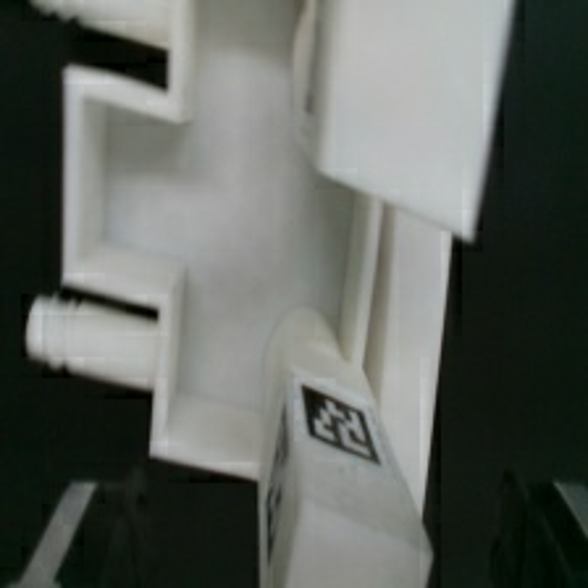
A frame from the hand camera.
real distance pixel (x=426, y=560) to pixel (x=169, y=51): 12.7cm
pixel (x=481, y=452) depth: 18.7cm
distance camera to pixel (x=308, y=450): 9.9cm
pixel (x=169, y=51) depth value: 15.1cm
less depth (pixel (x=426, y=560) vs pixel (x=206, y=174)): pixel (x=426, y=560)
